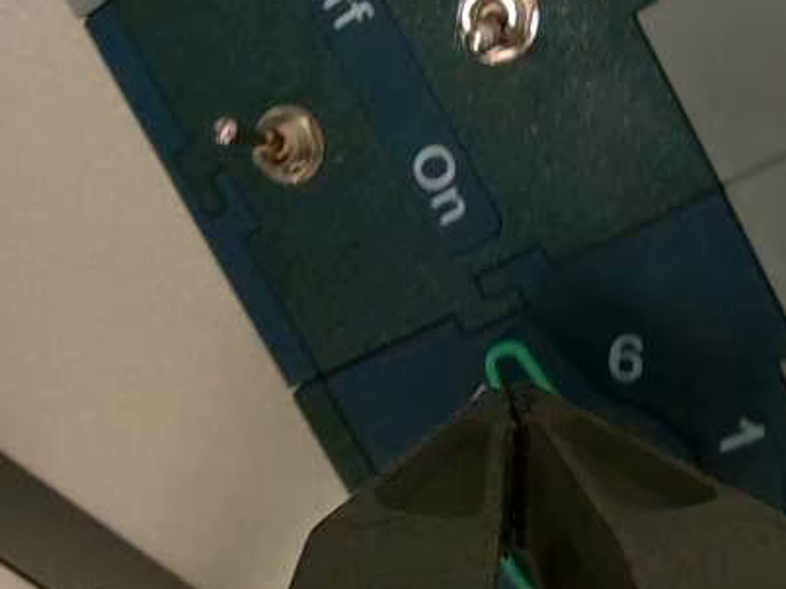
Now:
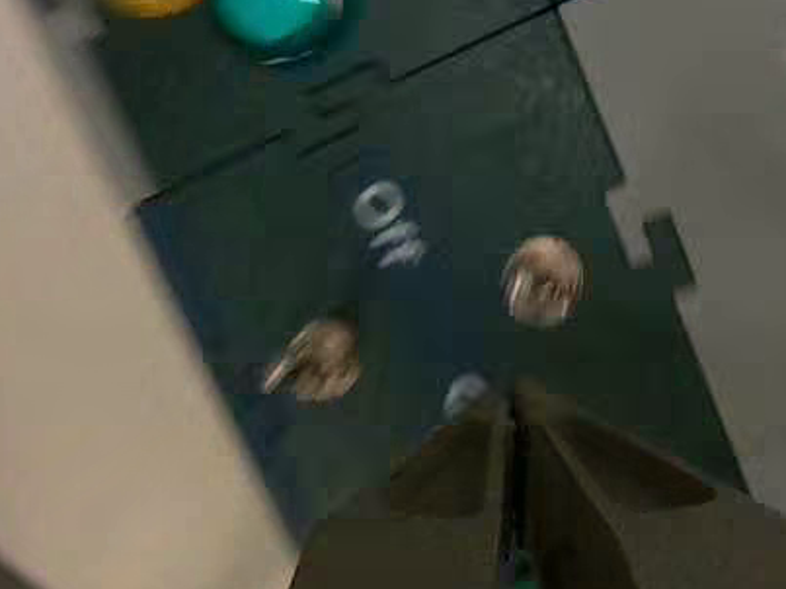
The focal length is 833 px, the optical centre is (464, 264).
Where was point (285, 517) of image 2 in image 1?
[268, 329]
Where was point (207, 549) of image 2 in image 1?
[233, 447]
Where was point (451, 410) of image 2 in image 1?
[420, 183]
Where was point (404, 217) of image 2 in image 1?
out of view
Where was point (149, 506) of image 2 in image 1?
[172, 408]
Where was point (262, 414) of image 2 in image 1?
[233, 218]
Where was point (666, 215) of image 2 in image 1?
out of view
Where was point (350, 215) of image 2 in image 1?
out of view
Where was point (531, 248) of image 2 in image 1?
out of view
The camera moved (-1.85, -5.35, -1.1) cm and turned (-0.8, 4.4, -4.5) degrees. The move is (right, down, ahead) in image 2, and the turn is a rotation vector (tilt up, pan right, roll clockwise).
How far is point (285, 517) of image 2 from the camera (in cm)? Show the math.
In image 1: (268, 329)
Lens distortion: small
With the camera's turn undone = (268, 329) rotated by (0.8, -4.4, 4.5) degrees = (195, 300)
Shift in y = 300 - 517 = -217 px
Pixels from centre = 300 - 264 = 36 px
Depth = (focal length × move down - pixels from centre × move ahead) / shift = (833 × (-5.35) - 36 × (-1.1)) / (-217) = (-4456.55 - (-39.6)) / (-217) = -4416.95 / (-217) = 20.4 cm
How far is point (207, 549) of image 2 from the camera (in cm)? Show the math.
In image 1: (233, 447)
Lens distortion: small
With the camera's turn undone = (233, 447) rotated by (0.8, -4.4, 4.5) degrees = (150, 418)
Shift in y = 418 - 549 = -131 px
Pixels from centre = 418 - 264 = 154 px
Depth = (focal length × move down - pixels from centre × move ahead) / shift = (833 × (-5.35) - 154 × (-1.1)) / (-131) = (-4456.55 - (-169.4)) / (-131) = -4287.15 / (-131) = 32.7 cm
